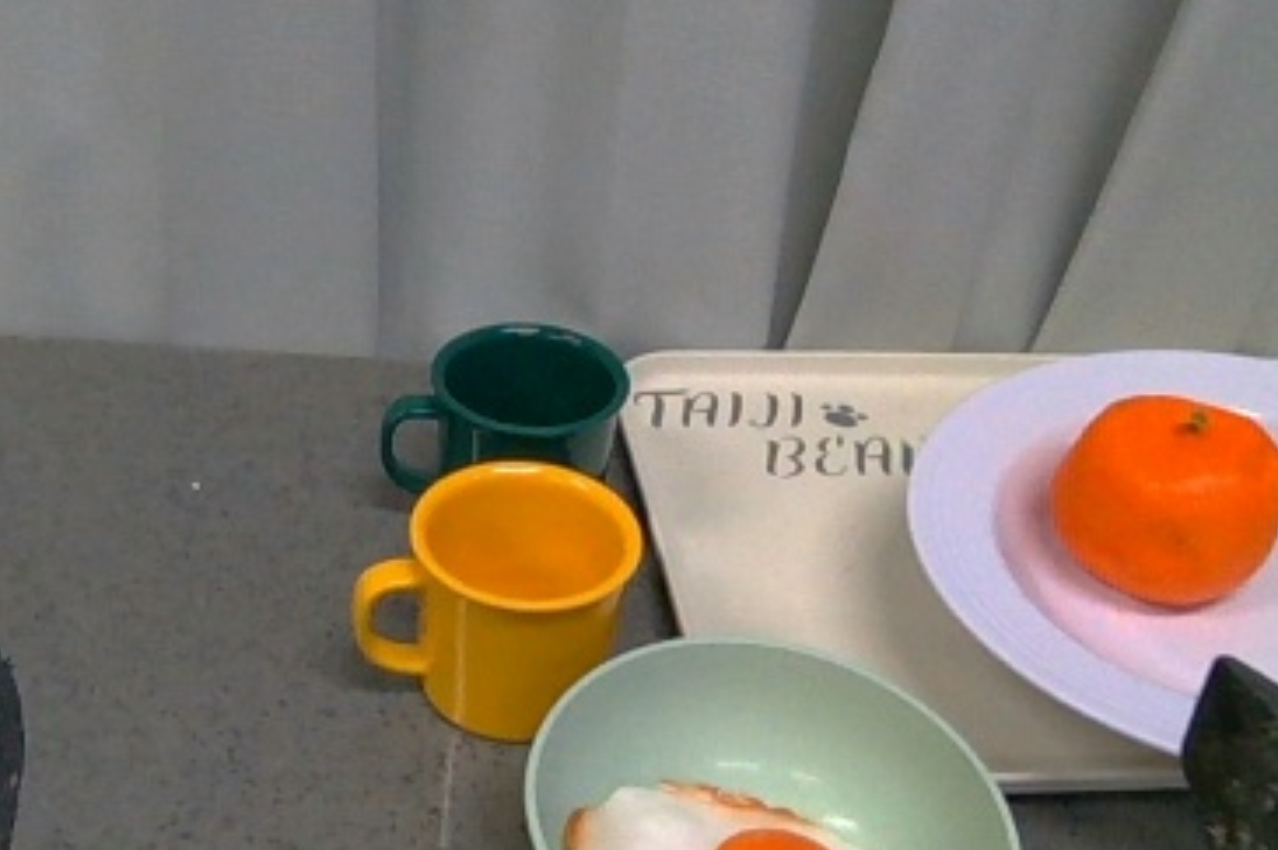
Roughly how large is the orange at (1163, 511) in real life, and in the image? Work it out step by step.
Actual span ≈ 7.6 cm
Edges: (1125, 588), (1215, 407)
Apparent span = √((1215 − 1125)² + (588 − 407)²) = 202 px
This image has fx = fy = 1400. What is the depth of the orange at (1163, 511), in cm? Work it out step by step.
Distance = focal length × actual span / apparent span = 1400 × 7.6 / 202 = 52.7 cm
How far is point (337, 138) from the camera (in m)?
0.62
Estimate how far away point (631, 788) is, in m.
0.43
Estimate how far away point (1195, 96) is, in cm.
59.3
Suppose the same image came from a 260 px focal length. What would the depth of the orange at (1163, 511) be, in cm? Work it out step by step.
Distance = focal length × actual span / apparent span = 260 × 7.6 / 202 = 9.8 cm
